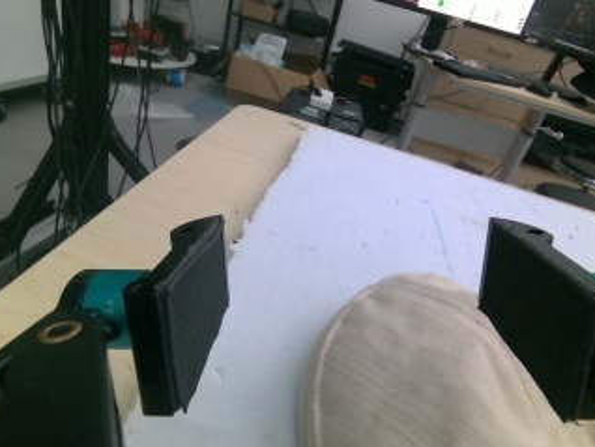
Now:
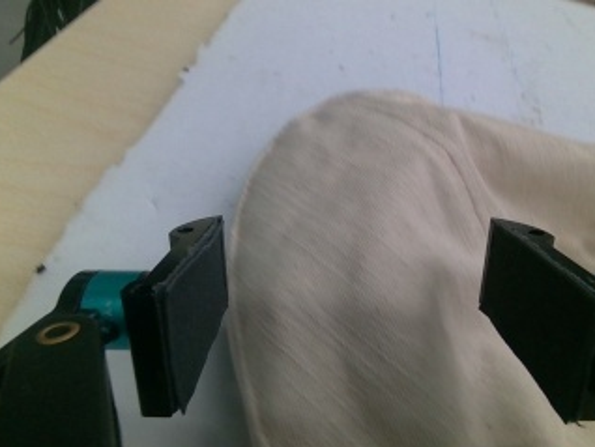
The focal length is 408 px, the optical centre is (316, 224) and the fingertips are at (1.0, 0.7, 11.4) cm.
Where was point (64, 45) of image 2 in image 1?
[119, 211]
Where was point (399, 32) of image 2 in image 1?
[405, 215]
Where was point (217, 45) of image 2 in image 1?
[259, 221]
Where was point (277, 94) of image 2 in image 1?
[315, 267]
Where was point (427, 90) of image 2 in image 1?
[438, 268]
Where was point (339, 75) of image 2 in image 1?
[364, 252]
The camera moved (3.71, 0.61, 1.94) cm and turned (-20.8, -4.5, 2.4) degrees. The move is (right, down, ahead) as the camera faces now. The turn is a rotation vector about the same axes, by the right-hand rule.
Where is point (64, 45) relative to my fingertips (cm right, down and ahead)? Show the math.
Same point in image 1: (119, 211)
Lens distortion: small
Without the rotation = (119, 211) rotated by (20.8, 4.5, -2.4) degrees = (140, 66)
Parallax in x = 140 - 64 = 76 px
Pixels from centre = 140 - 316 = -176 px
Depth = (focal length × move right - pixels from centre × move ahead) / parallax = (408 × 3.71 - (-176) × 1.94) / 76 = (1513.68 - (-341.44)) / 76 = 1855.12 / 76 = 24.4 cm
Right of the camera ≈ -15.3 cm
Down from the camera ≈ -10.8 cm
Offset = (right, down, depth) - fingertips = (-15.3, -10.8, 24.4) - (1.0, 0.7, 11.4) = (-16.3, -11.5, 13.0) cm
Would closing now pinch that exact spot? no
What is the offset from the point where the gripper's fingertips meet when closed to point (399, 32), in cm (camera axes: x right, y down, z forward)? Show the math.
Same point in image 1: (405, 215)
Lens distortion: small
Without the rotation = (405, 215) rotated by (20.8, 4.5, -2.4) degrees = (445, 52)
Parallax in x = 445 - 399 = 46 px
Pixels from centre = 445 - 316 = 129 px
Depth = (focal length × move right - pixels from centre × move ahead) / parallax = (408 × 3.71 - 129 × 1.94) / 46 = (1513.68 - 250.26) / 46 = 1263.42 / 46 = 27.5 cm
Right of the camera = (x - centre x) × depth / focal length = (399 - 316) × 27.5 / 408 = 5.6 cm
Down from the camera = (y - centre y) × depth / focal length = (32 - 224) × 27.5 / 408 = -12.9 cm
Offset = (right, down, depth) - fingertips = (5.6, -12.9, 27.5) - (1.0, 0.7, 11.4) = (4.6, -13.6, 16.1) cm
Would closing now pinch that exact spot? no
